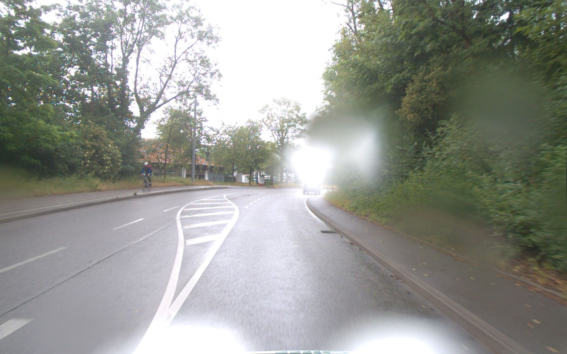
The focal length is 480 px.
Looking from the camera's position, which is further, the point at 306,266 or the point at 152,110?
the point at 152,110

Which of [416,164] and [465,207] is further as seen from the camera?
[416,164]

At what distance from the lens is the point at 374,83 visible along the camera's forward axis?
1760 centimetres

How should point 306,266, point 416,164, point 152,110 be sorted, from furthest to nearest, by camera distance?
point 152,110
point 416,164
point 306,266

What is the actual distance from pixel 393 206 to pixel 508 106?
557 centimetres

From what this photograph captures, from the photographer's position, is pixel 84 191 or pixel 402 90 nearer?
pixel 402 90

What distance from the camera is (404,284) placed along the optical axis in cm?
690

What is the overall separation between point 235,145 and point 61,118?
36.8m

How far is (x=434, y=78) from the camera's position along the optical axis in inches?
559

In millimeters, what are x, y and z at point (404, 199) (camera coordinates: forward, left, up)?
(13226, -3228, -679)

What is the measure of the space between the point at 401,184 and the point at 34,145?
1769 centimetres

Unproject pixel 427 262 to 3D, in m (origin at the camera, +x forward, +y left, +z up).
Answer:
(7.97, -2.33, -1.41)

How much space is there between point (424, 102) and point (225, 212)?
28.5ft

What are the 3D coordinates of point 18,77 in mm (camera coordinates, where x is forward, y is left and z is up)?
(21458, 12120, 4143)

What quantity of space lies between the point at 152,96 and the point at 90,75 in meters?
6.94

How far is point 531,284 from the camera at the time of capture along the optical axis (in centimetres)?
631

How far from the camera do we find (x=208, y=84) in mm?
46541

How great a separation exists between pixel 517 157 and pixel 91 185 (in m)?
23.9

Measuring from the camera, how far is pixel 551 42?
810cm

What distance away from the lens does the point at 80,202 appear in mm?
18683

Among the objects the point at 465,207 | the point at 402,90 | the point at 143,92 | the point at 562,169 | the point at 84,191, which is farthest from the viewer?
the point at 143,92

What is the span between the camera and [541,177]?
7.47 meters

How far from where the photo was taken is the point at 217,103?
44.8m
